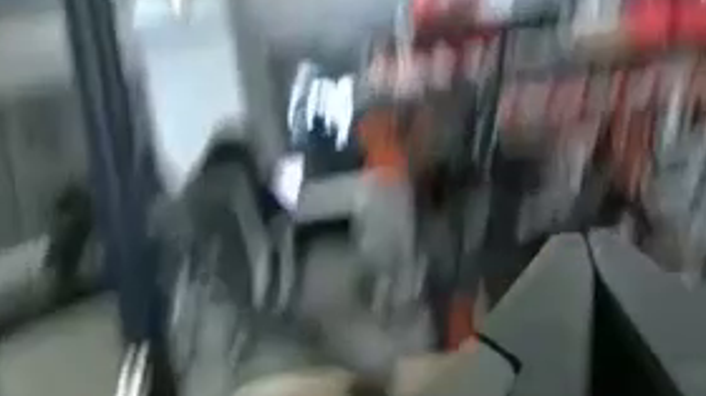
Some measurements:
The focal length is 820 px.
Pixel <682, 266> sits 2.11 meters from the camera.
From the lens, pixel <139, 311> is about 0.79 meters away.
The range from the camera to pixel <629, 185> is 2.14 meters.
Weighing pixel <117, 228> against pixel <525, 114> for camera distance, the nearer is pixel <117, 228>.
Pixel <117, 228> and pixel <139, 311> sit about 0.08 meters from each other.
Pixel <187, 46> has a depth from the camera of 4.14 meters.
